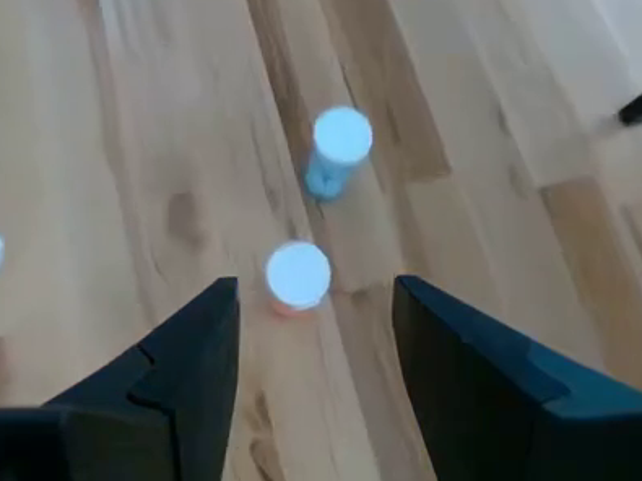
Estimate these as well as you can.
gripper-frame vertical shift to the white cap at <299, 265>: 4 cm down
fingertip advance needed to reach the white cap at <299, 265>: 10 cm
